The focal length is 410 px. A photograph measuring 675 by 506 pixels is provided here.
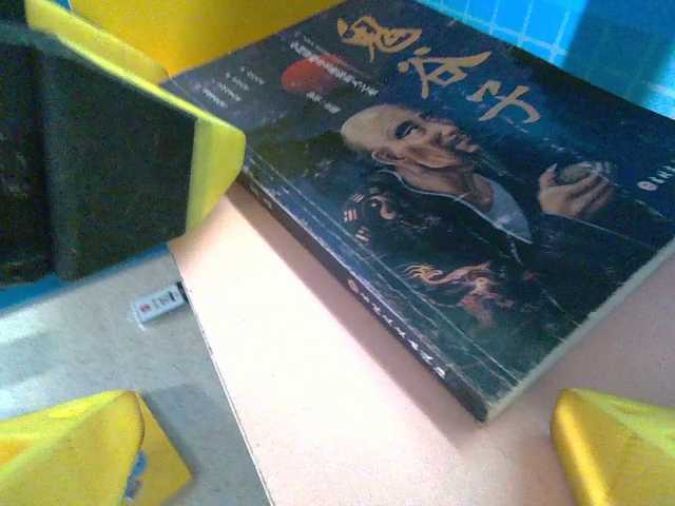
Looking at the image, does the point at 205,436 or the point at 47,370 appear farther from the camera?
the point at 47,370

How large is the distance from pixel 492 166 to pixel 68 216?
127 millimetres

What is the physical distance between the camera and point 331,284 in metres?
0.126

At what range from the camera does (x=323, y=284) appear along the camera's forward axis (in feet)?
0.413

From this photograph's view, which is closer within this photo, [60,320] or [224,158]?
[224,158]

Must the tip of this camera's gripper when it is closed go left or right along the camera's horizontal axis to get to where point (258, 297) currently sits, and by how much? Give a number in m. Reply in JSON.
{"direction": "left", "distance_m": 0.025}

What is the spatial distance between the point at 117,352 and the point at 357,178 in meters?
0.561

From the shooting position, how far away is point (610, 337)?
4.39 inches

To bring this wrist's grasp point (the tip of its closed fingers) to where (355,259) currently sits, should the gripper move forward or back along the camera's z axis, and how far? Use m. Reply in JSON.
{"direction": "forward", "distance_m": 0.023}

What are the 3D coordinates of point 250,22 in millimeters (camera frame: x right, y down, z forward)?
(-51, -135, 236)

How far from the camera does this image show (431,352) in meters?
0.099

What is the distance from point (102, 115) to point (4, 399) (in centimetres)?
61.4

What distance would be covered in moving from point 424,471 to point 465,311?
0.127ft

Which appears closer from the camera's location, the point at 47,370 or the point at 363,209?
the point at 363,209

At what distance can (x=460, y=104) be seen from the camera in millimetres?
166

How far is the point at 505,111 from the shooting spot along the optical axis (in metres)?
0.161

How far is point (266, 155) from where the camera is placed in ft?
0.502

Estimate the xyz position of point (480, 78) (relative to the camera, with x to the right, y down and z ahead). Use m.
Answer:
(0.061, -0.078, 0.178)

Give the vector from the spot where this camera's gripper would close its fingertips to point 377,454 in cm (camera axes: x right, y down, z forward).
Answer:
(0.7, 1.0, 0.1)

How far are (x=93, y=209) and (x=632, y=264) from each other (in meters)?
0.144

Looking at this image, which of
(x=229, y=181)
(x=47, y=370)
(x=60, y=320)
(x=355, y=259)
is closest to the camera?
(x=355, y=259)

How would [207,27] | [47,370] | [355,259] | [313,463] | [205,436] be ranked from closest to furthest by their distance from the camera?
[313,463] → [355,259] → [207,27] → [205,436] → [47,370]

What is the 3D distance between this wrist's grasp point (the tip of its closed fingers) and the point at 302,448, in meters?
0.014

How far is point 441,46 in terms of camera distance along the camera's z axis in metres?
0.199

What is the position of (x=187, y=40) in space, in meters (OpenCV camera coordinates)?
(-0.084, -0.120, 0.226)

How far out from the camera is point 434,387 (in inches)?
4.00

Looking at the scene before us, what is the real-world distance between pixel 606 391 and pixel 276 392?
8.3 centimetres
